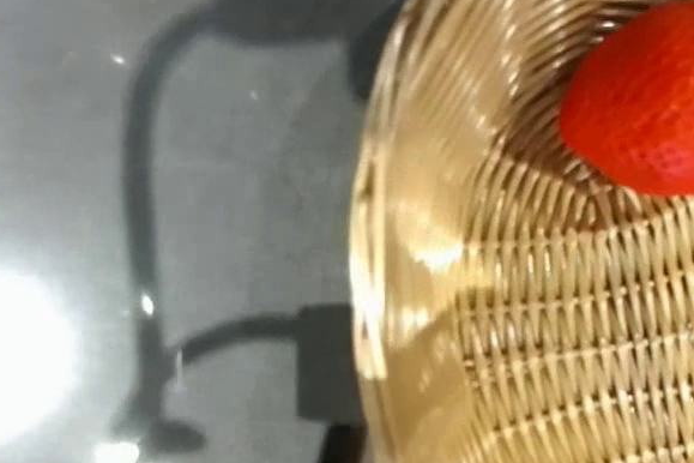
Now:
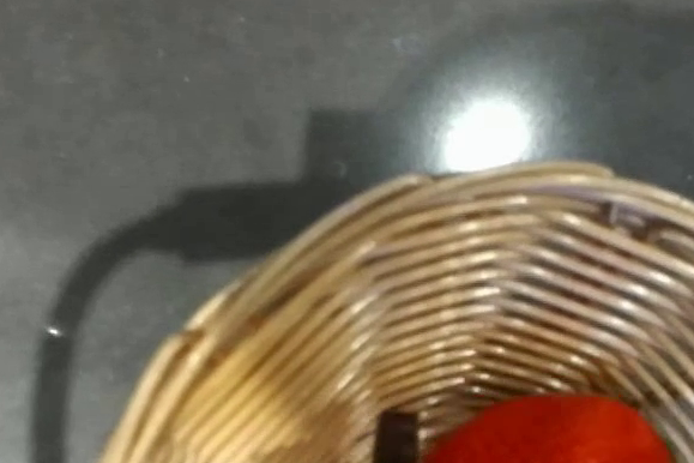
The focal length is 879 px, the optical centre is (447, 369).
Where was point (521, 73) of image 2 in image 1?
out of view
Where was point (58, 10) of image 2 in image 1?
out of view
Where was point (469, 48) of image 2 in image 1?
out of view
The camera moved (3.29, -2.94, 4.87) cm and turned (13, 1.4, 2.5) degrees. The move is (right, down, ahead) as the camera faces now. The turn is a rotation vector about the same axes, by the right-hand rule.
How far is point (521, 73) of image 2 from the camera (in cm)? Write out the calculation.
Same point in image 1: out of view, so can't triangulate
Depth by eye ≈ 20.6 cm
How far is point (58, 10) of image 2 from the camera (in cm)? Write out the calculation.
Same point in image 1: out of view, so can't triangulate
Depth by eye ≈ 18.1 cm
